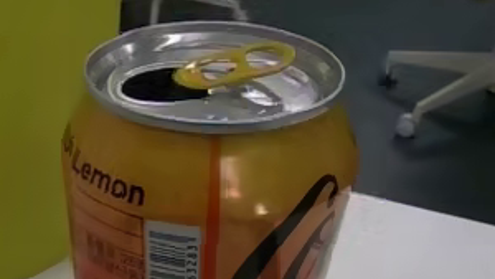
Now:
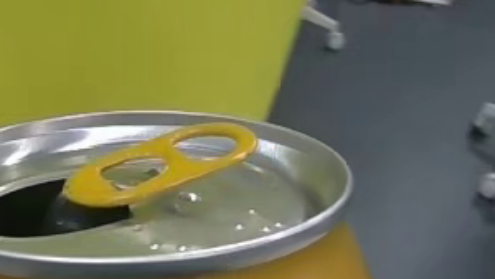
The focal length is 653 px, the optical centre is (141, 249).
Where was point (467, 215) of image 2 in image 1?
[388, 156]
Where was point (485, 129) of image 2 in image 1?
[393, 76]
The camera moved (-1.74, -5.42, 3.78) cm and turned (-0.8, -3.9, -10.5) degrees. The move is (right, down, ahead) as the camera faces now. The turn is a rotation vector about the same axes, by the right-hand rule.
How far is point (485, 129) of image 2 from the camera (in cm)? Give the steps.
Match in image 1: (393, 76)
Lens distortion: small
With the camera's turn undone = (393, 76) rotated by (0.8, 3.9, 10.5) degrees = (476, 115)
Shift in y = 115 - 129 = -14 px
Pixels from centre = 115 - 249 = -134 px
Depth = (focal length × move down - pixels from centre × move ahead) / shift = (653 × (-5.42) - (-134) × 3.78) / (-14) = (-3539.26 - (-506.52)) / (-14) = -3032.74 / (-14) = 216.6 cm
